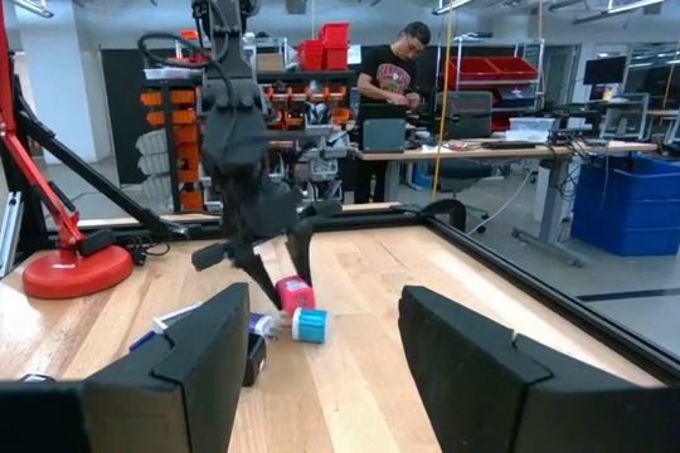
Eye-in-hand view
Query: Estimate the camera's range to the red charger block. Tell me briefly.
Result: Measured from the camera, the red charger block is 0.449 m away.
